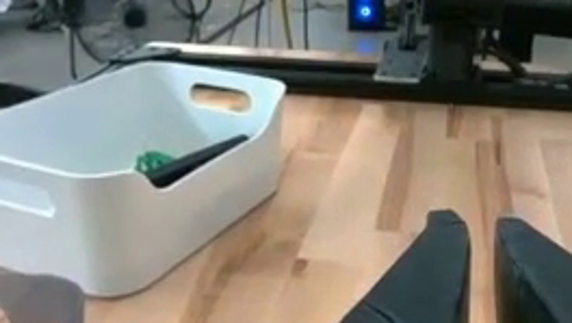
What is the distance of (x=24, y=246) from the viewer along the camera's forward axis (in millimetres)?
438

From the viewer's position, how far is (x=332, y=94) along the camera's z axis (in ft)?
2.157

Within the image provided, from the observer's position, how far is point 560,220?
1.444 feet

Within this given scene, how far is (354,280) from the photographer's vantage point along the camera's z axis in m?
0.396

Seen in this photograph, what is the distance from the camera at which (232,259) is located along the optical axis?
1.383 ft

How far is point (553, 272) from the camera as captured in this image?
0.264 feet

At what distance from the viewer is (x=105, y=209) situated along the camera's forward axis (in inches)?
15.54
